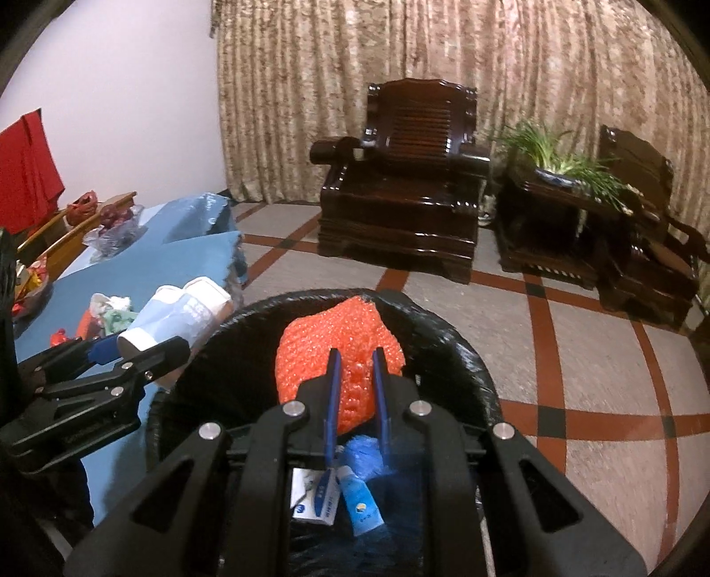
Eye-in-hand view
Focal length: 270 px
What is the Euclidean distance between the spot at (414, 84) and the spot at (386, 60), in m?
0.303 meters
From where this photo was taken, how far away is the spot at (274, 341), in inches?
13.3 inches
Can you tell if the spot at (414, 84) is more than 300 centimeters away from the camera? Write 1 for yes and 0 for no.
0
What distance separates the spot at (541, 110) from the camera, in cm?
112.3 centimeters
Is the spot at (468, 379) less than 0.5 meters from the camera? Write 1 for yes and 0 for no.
1
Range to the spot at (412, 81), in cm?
131.3 centimeters
